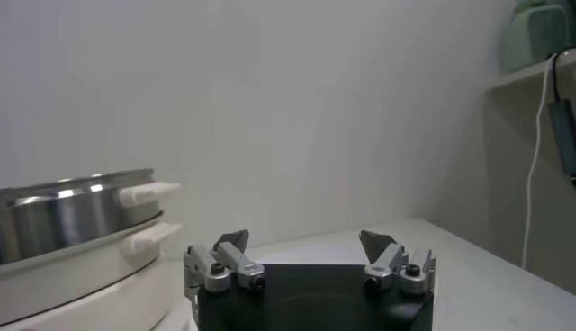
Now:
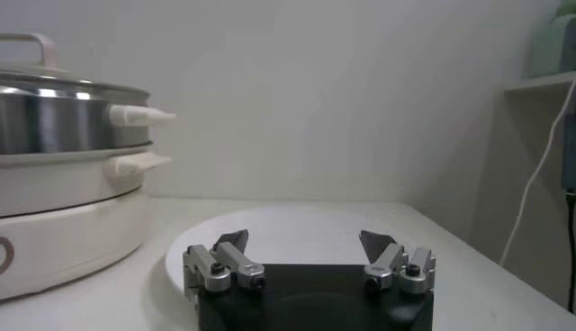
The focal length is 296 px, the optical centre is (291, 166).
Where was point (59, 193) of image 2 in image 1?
[86, 280]
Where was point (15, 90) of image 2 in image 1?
[38, 198]
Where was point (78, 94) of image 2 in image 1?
[92, 188]
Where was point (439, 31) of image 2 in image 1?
[409, 50]
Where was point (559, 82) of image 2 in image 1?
[534, 73]
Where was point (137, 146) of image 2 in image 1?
[149, 220]
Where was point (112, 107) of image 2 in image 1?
[122, 191]
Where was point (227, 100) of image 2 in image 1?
[226, 154]
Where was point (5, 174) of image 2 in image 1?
[37, 274]
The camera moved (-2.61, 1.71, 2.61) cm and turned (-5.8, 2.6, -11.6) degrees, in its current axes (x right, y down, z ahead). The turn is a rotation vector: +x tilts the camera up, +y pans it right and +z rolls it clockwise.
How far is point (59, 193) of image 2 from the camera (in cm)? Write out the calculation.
Same point in image 1: (86, 280)
Lens distortion: small
Corrected for the turn = (86, 280) rotated by (5.8, -2.6, 11.6) degrees = (55, 206)
Shift in y = 206 - 193 = 13 px
Pixels from centre = 206 - 166 = 40 px
Depth = (focal length * move down - pixels from centre * move ahead) / shift = (296 * 1.71 - 40 * 2.61) / 13 = (506.16 - 104.4) / 13 = 401.76 / 13 = 30.9 cm
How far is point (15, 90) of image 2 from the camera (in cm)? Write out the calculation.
Same point in image 1: (38, 198)
Lens distortion: small
Corrected for the turn = (38, 198) rotated by (5.8, -2.6, 11.6) degrees = (15, 114)
Shift in y = 114 - 90 = 24 px
Pixels from centre = 114 - 166 = -52 px
Depth = (focal length * move down - pixels from centre * move ahead) / shift = (296 * 1.71 - (-52) * 2.61) / 24 = (506.16 - (-135.72)) / 24 = 641.88 / 24 = 26.7 cm
